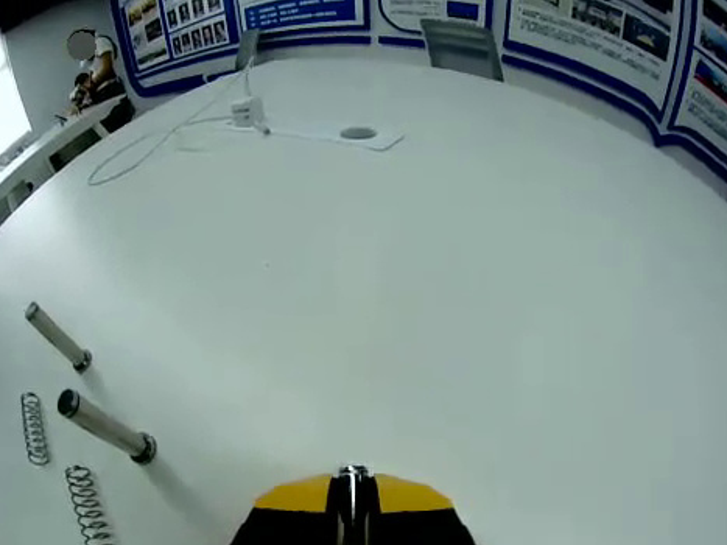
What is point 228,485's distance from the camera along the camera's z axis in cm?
11.0

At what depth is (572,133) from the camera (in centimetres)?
43.8

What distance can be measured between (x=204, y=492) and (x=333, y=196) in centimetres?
22.0

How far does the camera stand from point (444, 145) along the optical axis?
1.100ft

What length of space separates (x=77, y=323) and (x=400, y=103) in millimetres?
485

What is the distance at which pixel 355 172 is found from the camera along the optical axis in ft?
0.940

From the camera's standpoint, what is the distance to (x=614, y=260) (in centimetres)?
21.1

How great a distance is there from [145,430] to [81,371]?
0.077 m

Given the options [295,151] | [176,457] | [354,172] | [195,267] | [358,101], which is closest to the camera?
[176,457]

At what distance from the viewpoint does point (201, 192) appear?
281mm

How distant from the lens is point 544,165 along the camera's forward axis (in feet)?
1.046

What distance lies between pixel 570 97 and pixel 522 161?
5.363 ft

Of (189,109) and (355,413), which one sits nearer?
(355,413)

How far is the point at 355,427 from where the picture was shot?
13.1 centimetres

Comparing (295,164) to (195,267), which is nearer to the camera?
(195,267)

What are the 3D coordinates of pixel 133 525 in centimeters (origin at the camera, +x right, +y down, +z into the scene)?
(-10.8, 11.1, 8.9)

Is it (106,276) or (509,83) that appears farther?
(509,83)

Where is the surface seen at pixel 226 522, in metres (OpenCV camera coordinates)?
(-0.057, 0.101, 0.098)

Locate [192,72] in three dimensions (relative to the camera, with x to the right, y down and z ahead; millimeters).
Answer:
(-1681, -2127, 2570)

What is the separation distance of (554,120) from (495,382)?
54.9cm

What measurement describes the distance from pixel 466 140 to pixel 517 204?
13.4 cm

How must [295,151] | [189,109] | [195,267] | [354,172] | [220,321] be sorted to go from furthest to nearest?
[189,109], [295,151], [354,172], [195,267], [220,321]

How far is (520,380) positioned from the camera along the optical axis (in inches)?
5.66
